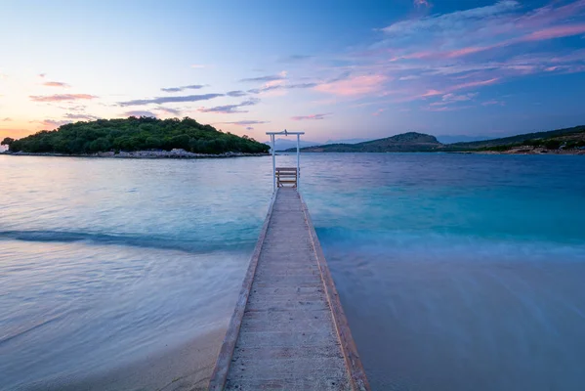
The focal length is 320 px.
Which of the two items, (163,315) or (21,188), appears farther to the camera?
(21,188)

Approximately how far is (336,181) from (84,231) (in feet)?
84.9

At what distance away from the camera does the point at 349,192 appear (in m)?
24.9

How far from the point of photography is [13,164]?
57.1 meters

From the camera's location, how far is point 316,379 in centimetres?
307

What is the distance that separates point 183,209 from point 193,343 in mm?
12905

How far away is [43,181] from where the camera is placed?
29.0 meters

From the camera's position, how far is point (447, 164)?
223 feet

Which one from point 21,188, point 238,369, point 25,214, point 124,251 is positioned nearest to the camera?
point 238,369

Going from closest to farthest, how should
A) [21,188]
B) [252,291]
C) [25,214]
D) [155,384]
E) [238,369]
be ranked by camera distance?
1. [238,369]
2. [155,384]
3. [252,291]
4. [25,214]
5. [21,188]

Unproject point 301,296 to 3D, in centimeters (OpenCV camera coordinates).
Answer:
(13, 152, 475)

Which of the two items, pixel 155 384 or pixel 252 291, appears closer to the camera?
pixel 155 384

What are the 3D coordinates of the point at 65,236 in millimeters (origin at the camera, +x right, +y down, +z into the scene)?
(-8201, 1472, 11435)

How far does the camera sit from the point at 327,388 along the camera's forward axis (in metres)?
2.95

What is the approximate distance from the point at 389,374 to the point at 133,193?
73.9 feet

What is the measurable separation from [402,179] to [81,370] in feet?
116

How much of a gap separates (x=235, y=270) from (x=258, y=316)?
4.01m

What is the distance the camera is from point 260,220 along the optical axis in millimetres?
14322

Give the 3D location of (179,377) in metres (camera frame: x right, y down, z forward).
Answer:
(-1.44, 2.32, 4.01)

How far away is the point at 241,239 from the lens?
36.4 feet

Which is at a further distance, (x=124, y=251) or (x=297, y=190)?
(x=297, y=190)

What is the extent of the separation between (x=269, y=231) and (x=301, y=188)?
64.5 ft

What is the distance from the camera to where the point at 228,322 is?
5388mm
